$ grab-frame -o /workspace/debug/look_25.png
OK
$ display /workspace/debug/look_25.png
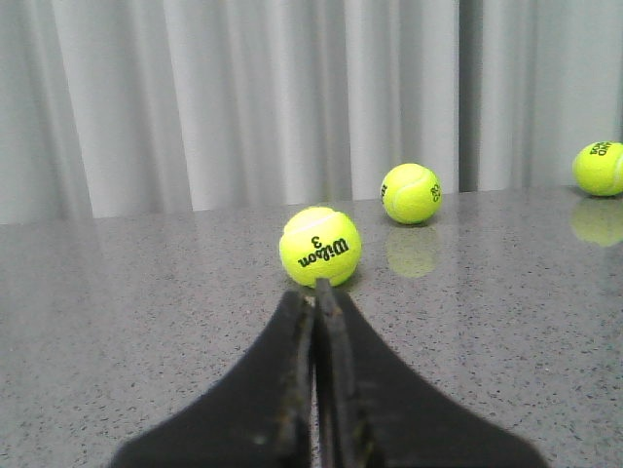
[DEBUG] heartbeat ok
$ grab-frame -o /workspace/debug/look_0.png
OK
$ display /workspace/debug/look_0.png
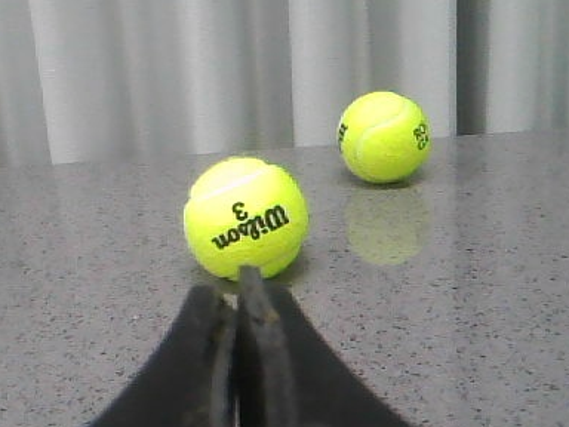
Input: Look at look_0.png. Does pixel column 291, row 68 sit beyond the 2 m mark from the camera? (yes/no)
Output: no
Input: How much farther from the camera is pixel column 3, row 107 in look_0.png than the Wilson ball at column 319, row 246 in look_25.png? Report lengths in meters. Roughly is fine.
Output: 0.31 m
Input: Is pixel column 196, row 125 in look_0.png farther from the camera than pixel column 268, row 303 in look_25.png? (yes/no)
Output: yes
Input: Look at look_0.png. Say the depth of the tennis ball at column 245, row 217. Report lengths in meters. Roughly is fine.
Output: 0.37 m
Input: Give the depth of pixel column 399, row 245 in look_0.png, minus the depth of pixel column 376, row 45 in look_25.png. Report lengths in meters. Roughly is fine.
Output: -0.18 m
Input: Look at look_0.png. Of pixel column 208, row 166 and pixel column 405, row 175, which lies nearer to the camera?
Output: pixel column 405, row 175
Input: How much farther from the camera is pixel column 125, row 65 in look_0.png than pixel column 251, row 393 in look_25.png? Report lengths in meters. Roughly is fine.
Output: 0.60 m
